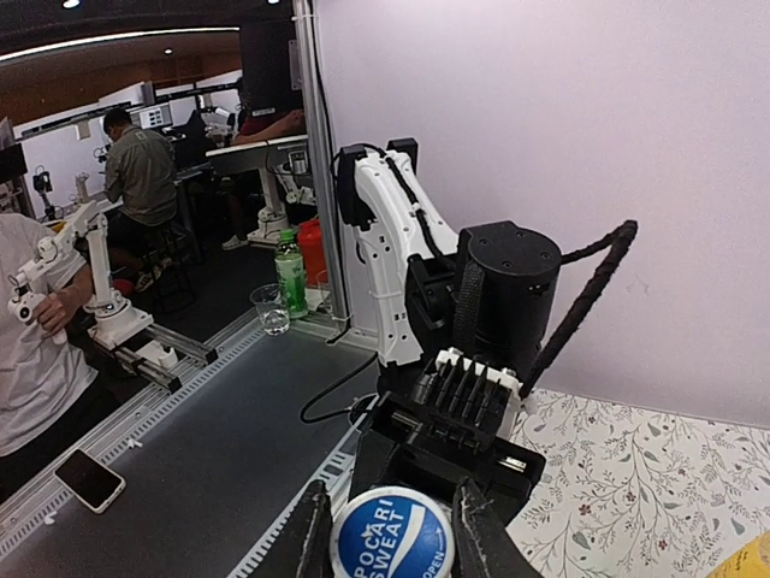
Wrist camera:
Q: Straight-line distance, gripper fingertips to the blue-white cap?
a. 5.3 centimeters b. 2.5 centimeters c. 1.2 centimeters d. 11.2 centimeters
A: c.
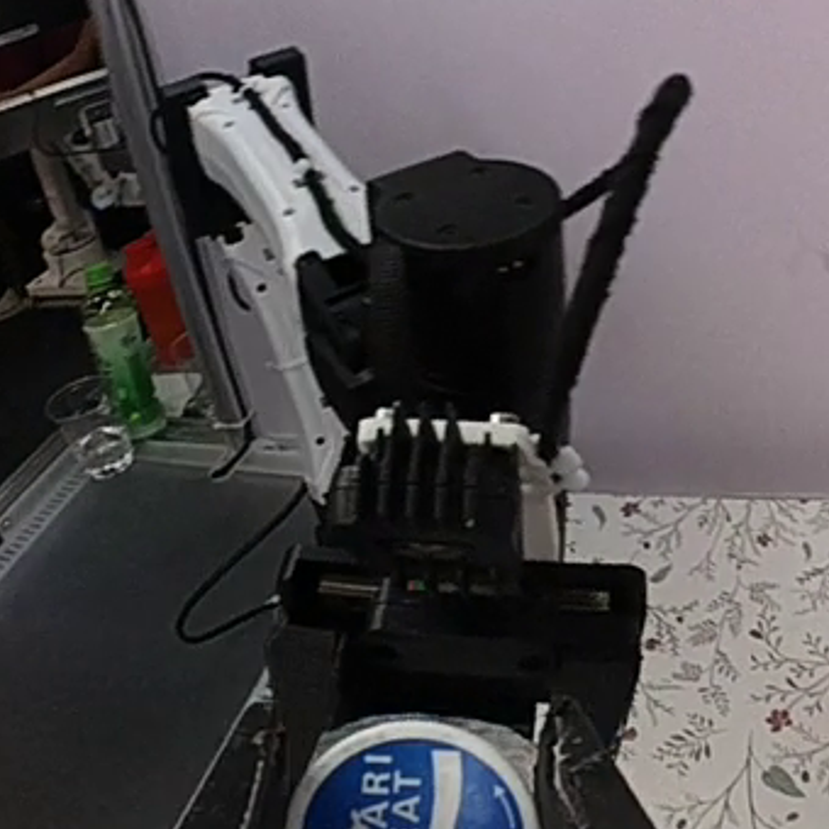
Q: Straight-line distance, gripper fingertips to the blue-white cap?
a. 0.6 centimeters b. 1.2 centimeters c. 2.4 centimeters
A: c.
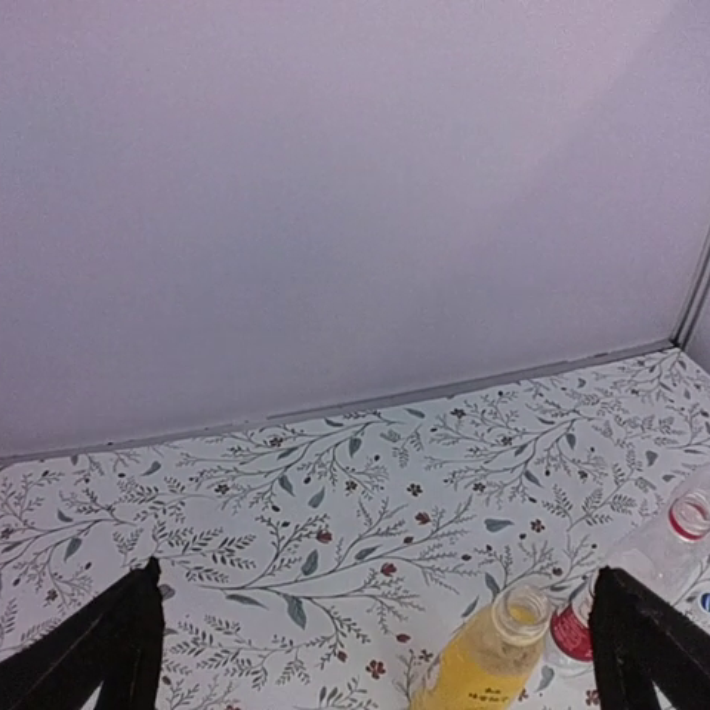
Q: Straight-line distance, gripper fingertips to the yellow bottle?
a. 19.2 centimeters b. 27.4 centimeters
A: a.
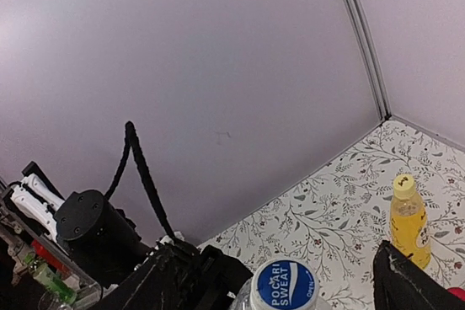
Q: Straight-line distance, gripper fingertips to the blue-white cap?
a. 9.4 centimeters b. 4.8 centimeters c. 2.4 centimeters d. 18.6 centimeters
A: c.
